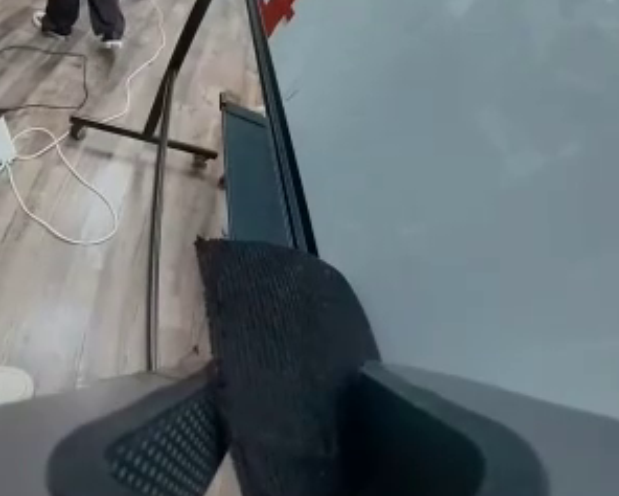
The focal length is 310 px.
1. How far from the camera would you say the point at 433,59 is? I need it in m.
0.121
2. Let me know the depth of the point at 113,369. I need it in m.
0.760
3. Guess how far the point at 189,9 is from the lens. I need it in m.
1.711
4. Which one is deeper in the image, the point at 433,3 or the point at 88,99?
point at 88,99
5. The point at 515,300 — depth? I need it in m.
0.090
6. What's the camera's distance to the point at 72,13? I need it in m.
0.991
